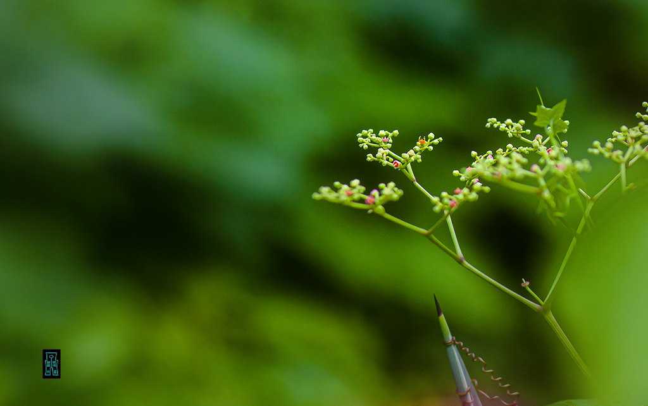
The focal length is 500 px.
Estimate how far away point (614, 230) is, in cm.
18.1
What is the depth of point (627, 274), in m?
0.170
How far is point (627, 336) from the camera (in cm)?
15.4
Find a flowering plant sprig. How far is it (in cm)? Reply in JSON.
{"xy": [533, 175], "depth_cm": 13.0}
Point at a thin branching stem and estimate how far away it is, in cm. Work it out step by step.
Location: (573, 243)
Edges: (544, 310), (619, 172)
Size in pixels = sqrt((619 - 544)^2 + (310 - 172)^2) = 157 px
Physical size: about 4.7 cm
Distance = focal length * physical size / size in pixels = 500 * 4.7 / 157 = 15.0 cm
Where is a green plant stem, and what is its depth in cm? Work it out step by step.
Location: (462, 261)
Edges: (374, 212), (540, 312)
Size in pixels = sqrt((540 - 374)^2 + (312 - 212)^2) = 194 px
Physical size: about 6.0 cm
Distance = focal length * physical size / size in pixels = 500 * 6.0 / 194 = 15.5 cm
